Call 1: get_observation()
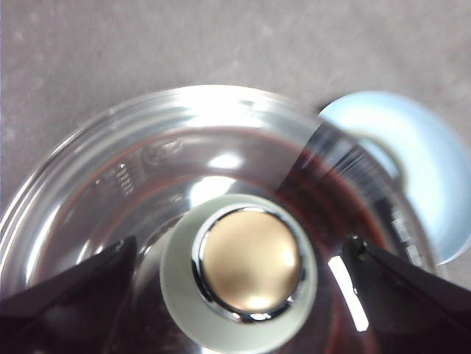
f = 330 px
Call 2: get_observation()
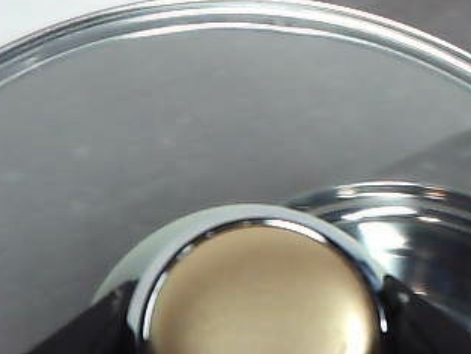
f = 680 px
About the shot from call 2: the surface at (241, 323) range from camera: 104 mm
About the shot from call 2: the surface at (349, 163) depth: 585 mm
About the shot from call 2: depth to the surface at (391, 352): 113 mm
